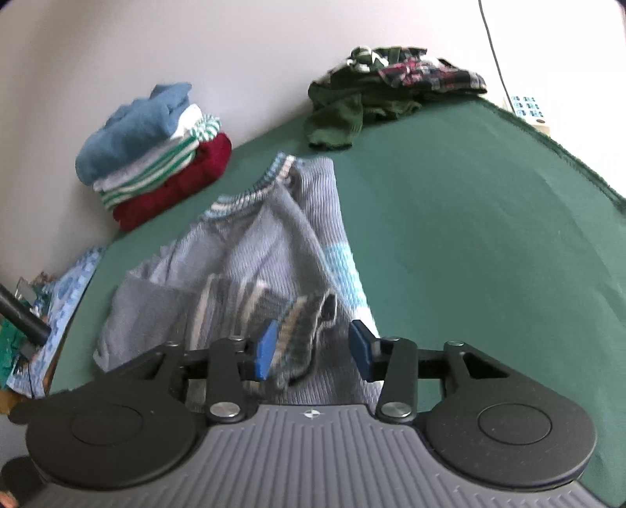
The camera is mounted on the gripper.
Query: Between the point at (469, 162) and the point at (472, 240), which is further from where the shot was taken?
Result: Farther: the point at (469, 162)
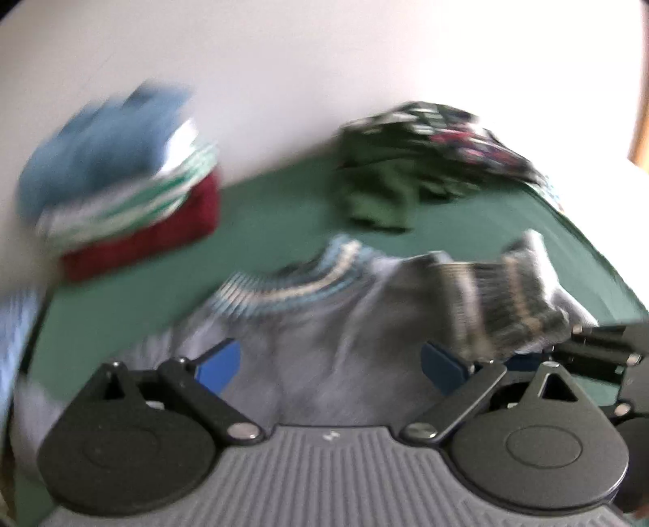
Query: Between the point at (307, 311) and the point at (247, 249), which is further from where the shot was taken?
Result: Farther: the point at (247, 249)
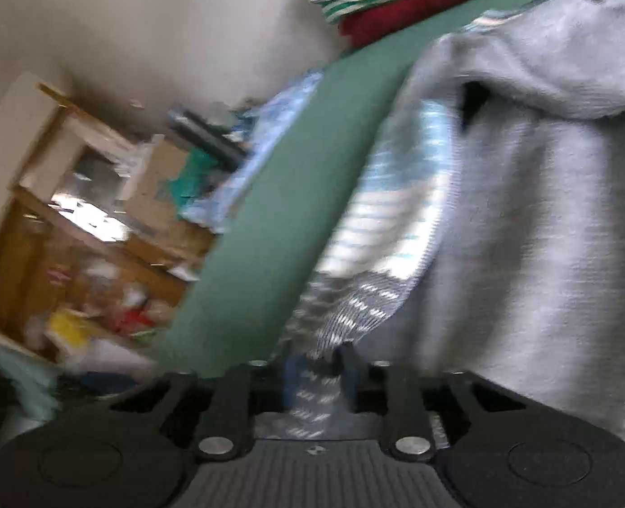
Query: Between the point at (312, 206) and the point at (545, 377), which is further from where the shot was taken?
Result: Farther: the point at (312, 206)
